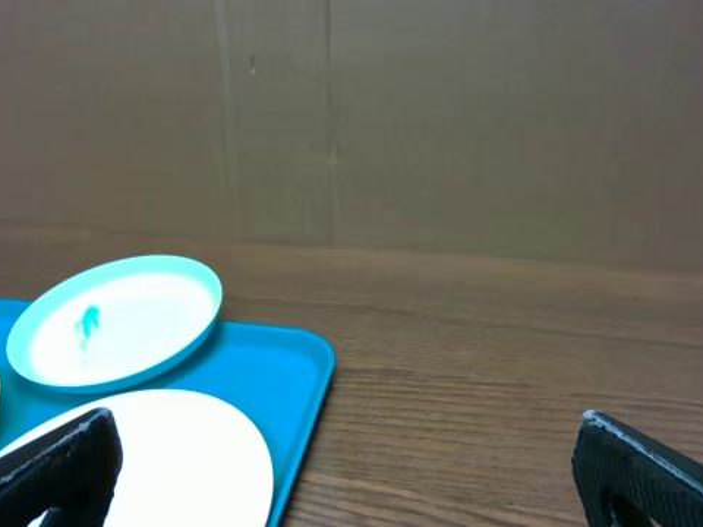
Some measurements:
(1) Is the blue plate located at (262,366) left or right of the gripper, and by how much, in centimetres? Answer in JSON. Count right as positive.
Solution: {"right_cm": -7.2}
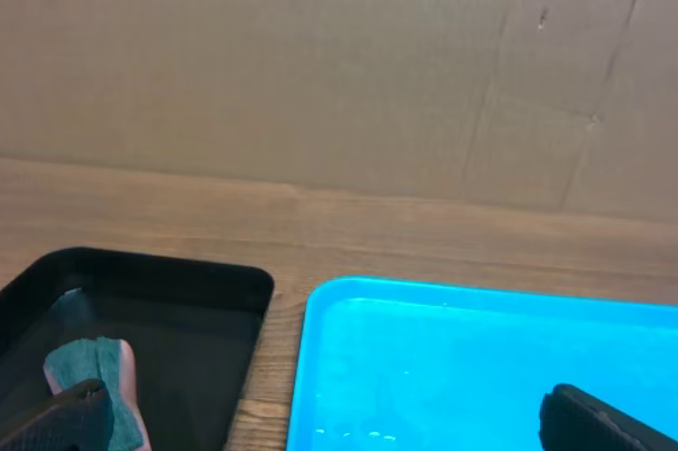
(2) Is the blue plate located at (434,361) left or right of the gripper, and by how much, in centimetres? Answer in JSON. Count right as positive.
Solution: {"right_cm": 8.2}
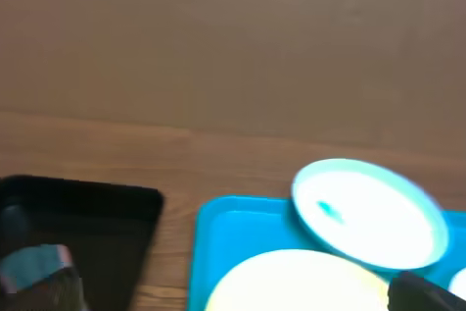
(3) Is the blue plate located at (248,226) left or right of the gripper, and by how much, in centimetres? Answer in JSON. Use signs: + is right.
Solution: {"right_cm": 1.4}
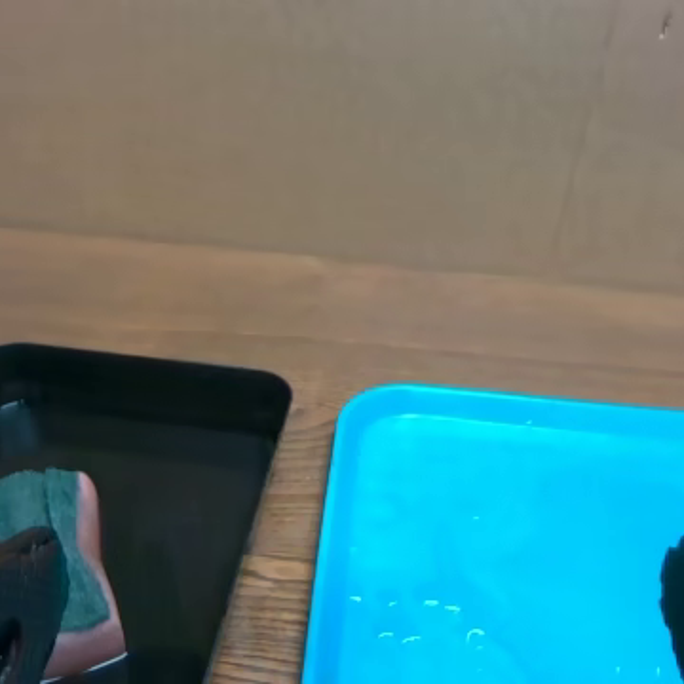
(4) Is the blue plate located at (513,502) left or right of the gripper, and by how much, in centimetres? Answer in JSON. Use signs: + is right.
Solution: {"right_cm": 8.2}
